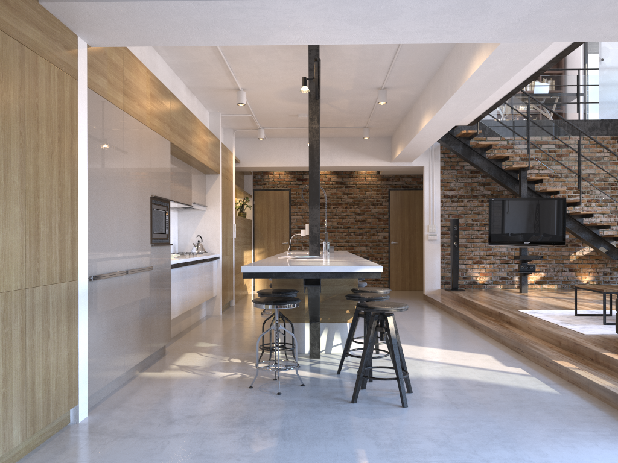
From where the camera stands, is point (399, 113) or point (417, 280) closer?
point (399, 113)

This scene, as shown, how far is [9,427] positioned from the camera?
241 cm

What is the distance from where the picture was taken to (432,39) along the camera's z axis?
3185 millimetres

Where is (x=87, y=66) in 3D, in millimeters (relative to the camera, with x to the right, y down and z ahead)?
(-1341, -1051, 3235)

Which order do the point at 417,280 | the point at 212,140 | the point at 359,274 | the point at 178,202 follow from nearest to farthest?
the point at 359,274 → the point at 178,202 → the point at 212,140 → the point at 417,280

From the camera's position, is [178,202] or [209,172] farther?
[209,172]

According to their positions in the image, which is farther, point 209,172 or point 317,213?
point 209,172

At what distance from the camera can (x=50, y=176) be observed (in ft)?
9.17

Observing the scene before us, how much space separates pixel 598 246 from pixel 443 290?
2.63 m

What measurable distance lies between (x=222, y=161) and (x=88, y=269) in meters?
4.72

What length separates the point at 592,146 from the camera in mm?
9332

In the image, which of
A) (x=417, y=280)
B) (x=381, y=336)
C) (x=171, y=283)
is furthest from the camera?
(x=417, y=280)

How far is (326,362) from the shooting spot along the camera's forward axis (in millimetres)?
4644

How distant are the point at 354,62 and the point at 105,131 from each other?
2.86m

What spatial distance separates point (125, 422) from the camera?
3118mm

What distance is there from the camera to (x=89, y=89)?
327cm

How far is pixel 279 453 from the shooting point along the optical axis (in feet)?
8.70

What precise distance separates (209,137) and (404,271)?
18.9 feet

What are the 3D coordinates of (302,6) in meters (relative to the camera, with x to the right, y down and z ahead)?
(-0.03, -1.19, 2.73)

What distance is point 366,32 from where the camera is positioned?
10.1 feet

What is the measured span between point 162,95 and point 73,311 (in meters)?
2.44

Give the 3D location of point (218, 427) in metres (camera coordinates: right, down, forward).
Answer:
(-0.51, 1.06, 3.03)

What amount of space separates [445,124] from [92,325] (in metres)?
4.62
